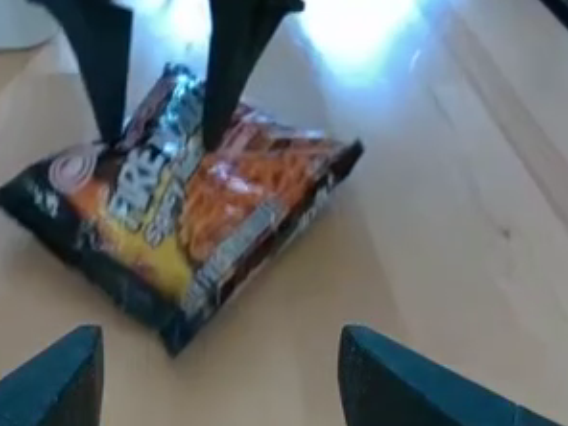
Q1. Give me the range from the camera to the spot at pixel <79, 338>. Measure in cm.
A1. approximately 9.4 cm

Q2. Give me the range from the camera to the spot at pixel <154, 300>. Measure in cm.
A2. approximately 25.0 cm

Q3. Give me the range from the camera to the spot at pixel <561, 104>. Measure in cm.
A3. approximately 41.1 cm

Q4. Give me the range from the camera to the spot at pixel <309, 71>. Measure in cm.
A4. approximately 41.6 cm

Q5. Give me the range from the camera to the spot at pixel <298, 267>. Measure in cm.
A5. approximately 29.5 cm

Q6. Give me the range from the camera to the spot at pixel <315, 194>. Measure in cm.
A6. approximately 29.3 cm

